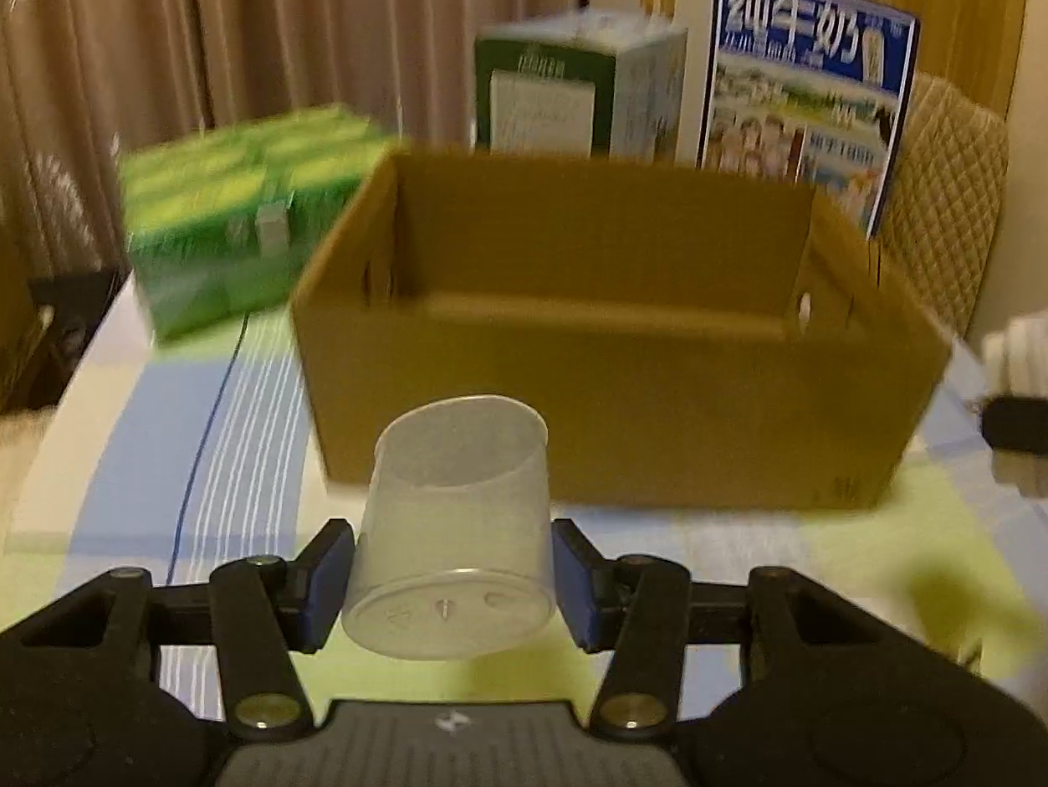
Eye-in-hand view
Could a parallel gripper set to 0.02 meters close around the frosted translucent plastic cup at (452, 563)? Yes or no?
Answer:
No
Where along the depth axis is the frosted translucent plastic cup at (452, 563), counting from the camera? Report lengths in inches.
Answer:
Approximately 5.1 inches
